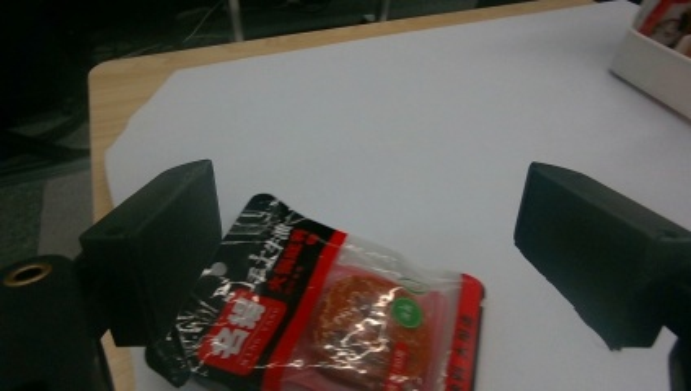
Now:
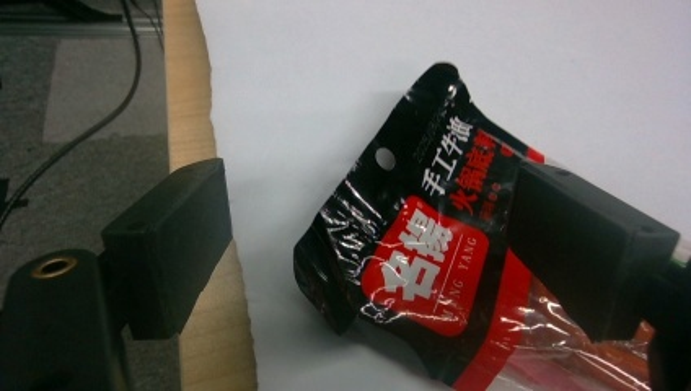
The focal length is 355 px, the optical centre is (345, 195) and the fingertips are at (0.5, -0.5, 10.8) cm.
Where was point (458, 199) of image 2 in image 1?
[273, 283]
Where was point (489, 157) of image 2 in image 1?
[299, 247]
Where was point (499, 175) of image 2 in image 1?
[304, 259]
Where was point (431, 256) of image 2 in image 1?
[246, 326]
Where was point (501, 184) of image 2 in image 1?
[303, 266]
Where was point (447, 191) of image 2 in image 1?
[267, 278]
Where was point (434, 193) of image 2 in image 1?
[257, 282]
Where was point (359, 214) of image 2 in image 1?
[201, 309]
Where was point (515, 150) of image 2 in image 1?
[320, 238]
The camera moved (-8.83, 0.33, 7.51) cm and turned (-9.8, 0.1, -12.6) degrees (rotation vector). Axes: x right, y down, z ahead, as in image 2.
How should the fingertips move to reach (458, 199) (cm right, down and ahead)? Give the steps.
In image 1: (273, 283)
Lens distortion: small
Without the rotation = (273, 283) rotated by (9.8, -0.1, 12.6) degrees = (264, 204)
Disparity in x = 264 - 458 = -194 px
Pixels from centre = 264 - 345 = -81 px
Depth = (focal length * move right - pixels from centre * move ahead) / disparity = (355 * (-8.83) - (-81) * 7.51) / (-194) = (-3134.65 - (-608.31)) / (-194) = -2526.34 / (-194) = 13.0 cm
Right of the camera = (x - centre x) * depth / focal length = (458 - 345) * 13.0 / 355 = 4.1 cm
Down from the camera = (y - centre y) * depth / focal length = (199 - 195) * 13.0 / 355 = 0.1 cm
From the fingertips = (right, down, depth) - fingertips = (4.1, 0.1, 13.0) - (0.5, -0.5, 10.8) = (3.6, 0.6, 2.2) cm
Is that point where the fingertips would close? no
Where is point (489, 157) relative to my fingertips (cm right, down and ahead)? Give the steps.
In image 1: (299, 247)
Lens distortion: small
Without the rotation = (299, 247) rotated by (9.8, -0.1, 12.6) degrees = (295, 175)
Disparity in x = 295 - 489 = -194 px
Pixels from centre = 295 - 345 = -50 px
Depth = (focal length * move right - pixels from centre * move ahead) / disparity = (355 * (-8.83) - (-50) * 7.51) / (-194) = (-3134.65 - (-375.5)) / (-194) = -2759.15 / (-194) = 14.2 cm
Right of the camera = (x - centre x) * depth / focal length = (489 - 345) * 14.2 / 355 = 5.8 cm
Down from the camera = (y - centre y) * depth / focal length = (157 - 195) * 14.2 / 355 = -1.5 cm
From the fingertips = (right, down, depth) - fingertips = (5.8, -1.5, 14.2) - (0.5, -0.5, 10.8) = (5.3, -1.0, 3.4) cm
Is that point where the fingertips would close? no
